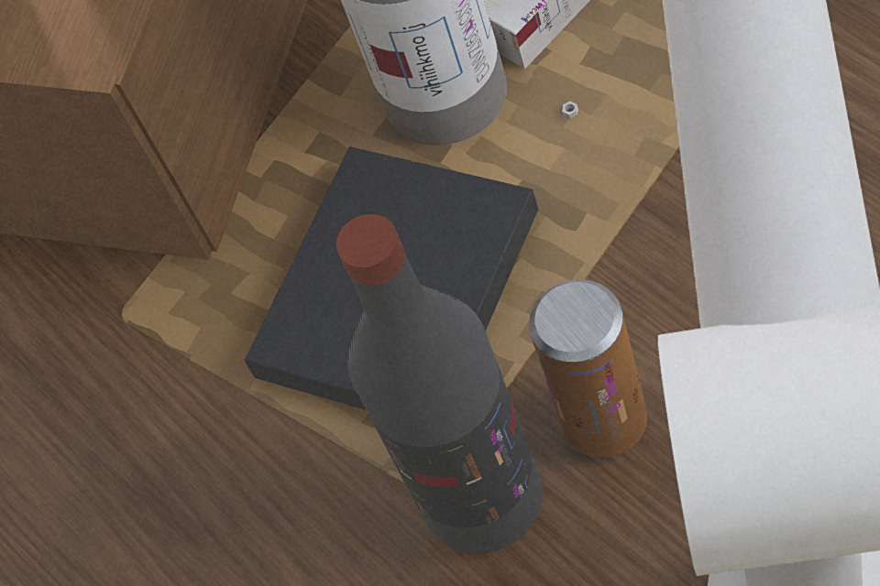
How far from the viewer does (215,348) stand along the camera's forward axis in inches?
49.59

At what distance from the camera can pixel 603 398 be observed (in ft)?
3.59

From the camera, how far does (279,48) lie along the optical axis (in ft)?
4.45

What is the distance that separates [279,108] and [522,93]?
176mm

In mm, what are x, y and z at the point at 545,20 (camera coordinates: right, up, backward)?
(73, 188, -1310)

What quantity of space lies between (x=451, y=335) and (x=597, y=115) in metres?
0.36

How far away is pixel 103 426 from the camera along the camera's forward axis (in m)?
1.25

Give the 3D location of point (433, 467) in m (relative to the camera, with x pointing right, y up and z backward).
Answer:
(-0.004, -0.096, -1.042)

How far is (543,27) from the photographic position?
1.31 meters

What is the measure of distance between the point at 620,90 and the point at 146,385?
1.240 feet

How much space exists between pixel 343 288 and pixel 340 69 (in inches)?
7.96

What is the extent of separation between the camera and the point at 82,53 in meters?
1.15

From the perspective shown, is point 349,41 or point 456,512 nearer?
point 456,512

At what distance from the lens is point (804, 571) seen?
959 mm

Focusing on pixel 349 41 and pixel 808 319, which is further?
pixel 349 41

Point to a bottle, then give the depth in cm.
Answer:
(437,397), 98.4 cm

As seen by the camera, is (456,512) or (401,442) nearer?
(401,442)

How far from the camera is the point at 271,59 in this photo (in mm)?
1348
